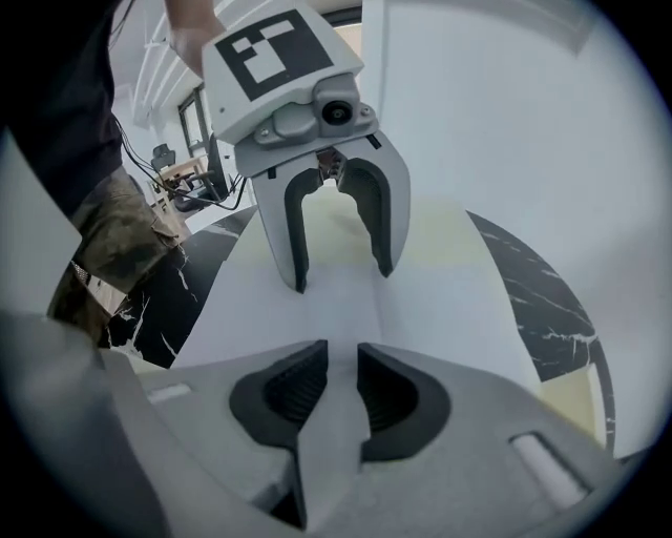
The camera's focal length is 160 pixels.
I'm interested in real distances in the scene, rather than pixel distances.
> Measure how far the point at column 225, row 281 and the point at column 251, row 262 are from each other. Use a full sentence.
The point at column 251, row 262 lies at a distance from the point at column 225, row 281 of about 3.7 cm.
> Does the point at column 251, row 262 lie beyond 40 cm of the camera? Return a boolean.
False
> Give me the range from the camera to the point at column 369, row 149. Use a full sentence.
The point at column 369, row 149 is at a depth of 10.2 cm.
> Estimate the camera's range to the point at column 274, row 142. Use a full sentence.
The point at column 274, row 142 lies at roughly 8.3 cm from the camera.
